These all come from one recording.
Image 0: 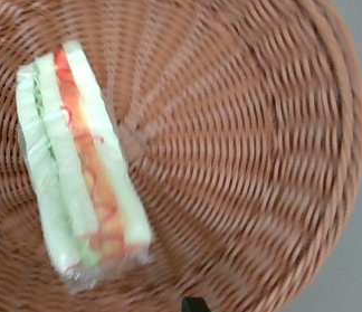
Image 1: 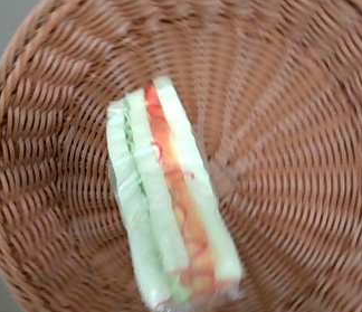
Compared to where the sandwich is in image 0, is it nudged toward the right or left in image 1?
right
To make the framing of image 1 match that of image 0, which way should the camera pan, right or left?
right
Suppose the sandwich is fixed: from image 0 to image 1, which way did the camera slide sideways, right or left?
left
